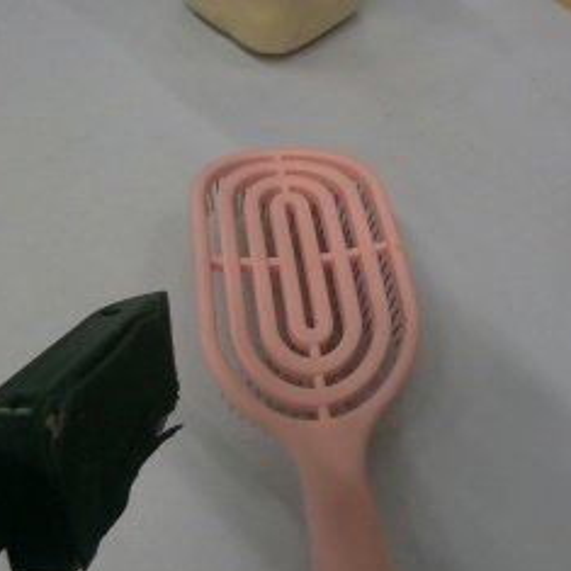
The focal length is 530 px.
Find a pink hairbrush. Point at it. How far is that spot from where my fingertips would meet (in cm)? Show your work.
Where the fingertips would meet: pixel (388, 331), depth ~ 11.2 cm
Pink hairbrush: pixel (307, 295), depth ~ 18.3 cm
Forward = object depth - fingertip depth = 18.3 - 11.2 = 7.1 cm
Right of the fingertips ~ -2.2 cm
Down from the fingertips ~ -0.7 cm
Total distance = sqrt(forward**2 + right**2 + down**2) = sqrt(7.1**2 + (-2.2)**2 + (-0.7)**2) = 7.5 cm
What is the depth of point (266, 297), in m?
0.17
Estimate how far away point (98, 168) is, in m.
0.23
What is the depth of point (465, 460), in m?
0.19
